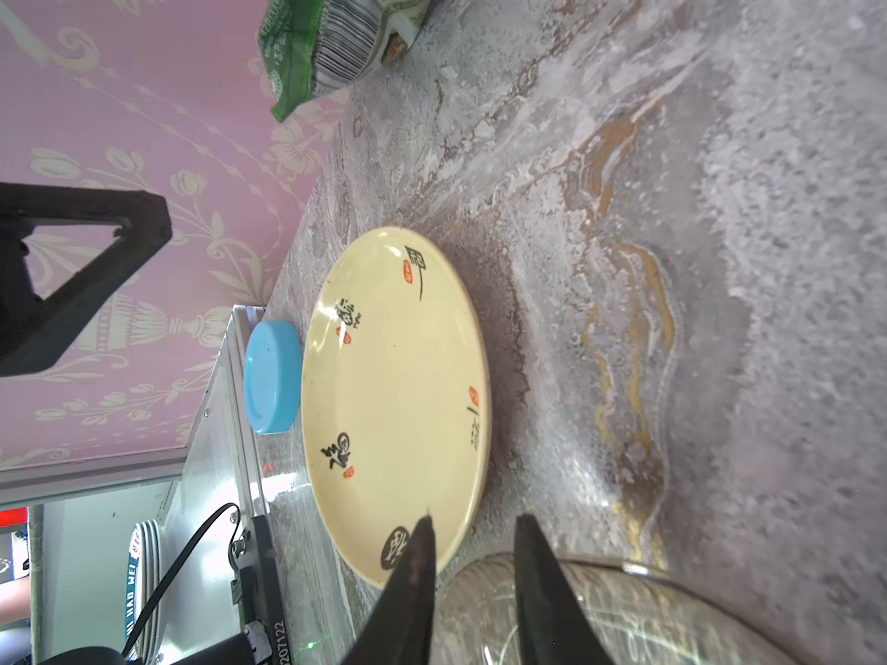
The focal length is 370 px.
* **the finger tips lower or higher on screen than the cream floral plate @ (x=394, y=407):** lower
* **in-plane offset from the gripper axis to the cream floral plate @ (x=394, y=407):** left by 3.8 centimetres / down by 3.4 centimetres
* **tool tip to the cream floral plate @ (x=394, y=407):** 10.5 centimetres
